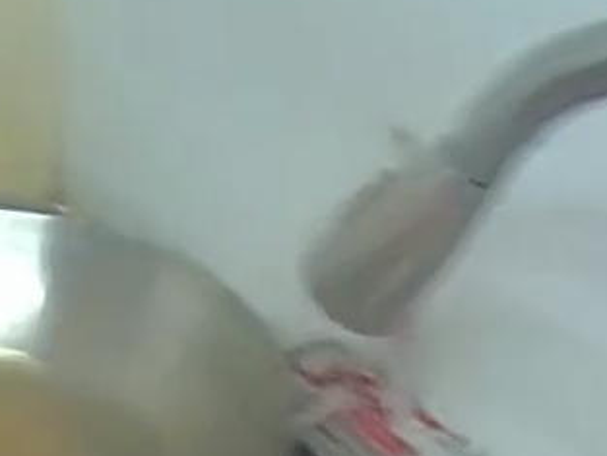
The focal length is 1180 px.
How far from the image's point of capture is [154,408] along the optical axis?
2.686 ft

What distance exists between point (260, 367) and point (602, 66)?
42.2cm

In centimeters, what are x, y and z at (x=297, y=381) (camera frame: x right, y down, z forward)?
(-0.4, 10.1, 78.2)

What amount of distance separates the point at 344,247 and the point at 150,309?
0.348m

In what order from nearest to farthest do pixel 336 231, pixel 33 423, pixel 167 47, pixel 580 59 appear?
pixel 580 59, pixel 336 231, pixel 167 47, pixel 33 423

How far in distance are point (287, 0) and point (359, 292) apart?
0.134 metres

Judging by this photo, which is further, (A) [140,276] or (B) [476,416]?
(A) [140,276]

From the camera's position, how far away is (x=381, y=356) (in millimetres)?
748

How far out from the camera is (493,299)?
671 millimetres

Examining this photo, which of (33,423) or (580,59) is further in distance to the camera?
(33,423)

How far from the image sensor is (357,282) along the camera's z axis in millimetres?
509

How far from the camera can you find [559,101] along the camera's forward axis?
1.425 ft

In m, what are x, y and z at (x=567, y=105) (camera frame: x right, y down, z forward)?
(0.094, -0.044, 0.435)

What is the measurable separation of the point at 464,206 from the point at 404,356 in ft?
0.907

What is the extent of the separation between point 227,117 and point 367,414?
214 mm

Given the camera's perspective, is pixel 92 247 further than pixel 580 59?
Yes

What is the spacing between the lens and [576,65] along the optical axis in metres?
0.431

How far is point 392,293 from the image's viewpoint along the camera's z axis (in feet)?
1.668

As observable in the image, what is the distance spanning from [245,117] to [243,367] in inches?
7.39

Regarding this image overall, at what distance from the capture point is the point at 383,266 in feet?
1.645

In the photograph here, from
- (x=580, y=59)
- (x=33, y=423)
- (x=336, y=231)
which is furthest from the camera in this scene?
(x=33, y=423)

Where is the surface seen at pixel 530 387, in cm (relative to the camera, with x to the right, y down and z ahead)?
(13.1, 9.3, 70.7)

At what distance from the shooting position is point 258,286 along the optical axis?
922 mm
